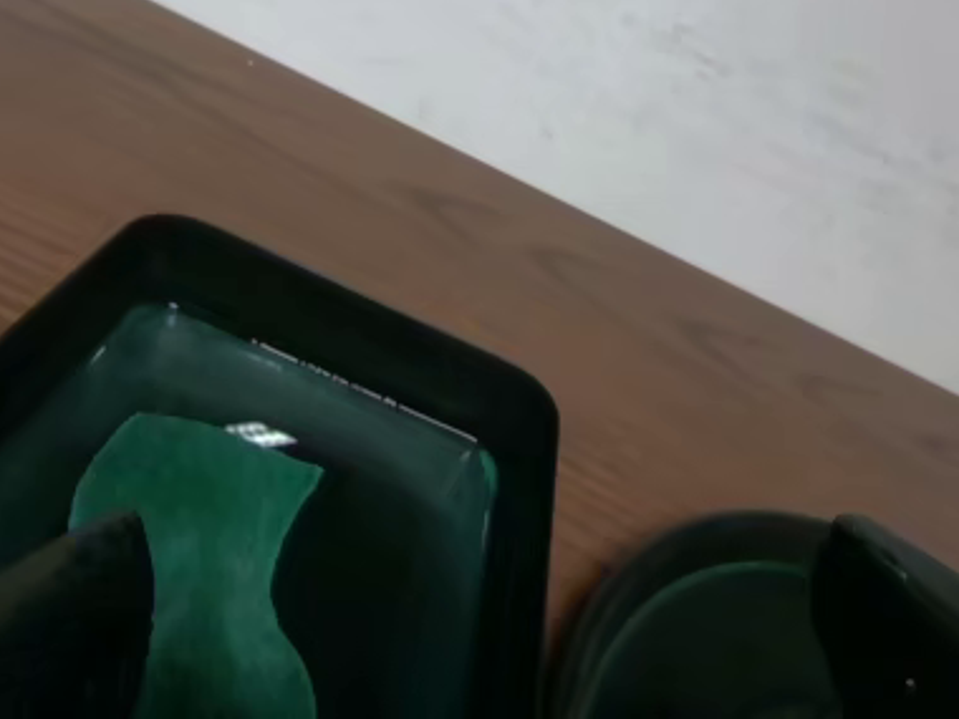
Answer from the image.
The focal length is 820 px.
> How much approach distance remains between the fingertips and the green sponge?
0.125 meters
> What direction, left or right, puts the gripper in line with the green sponge?
left
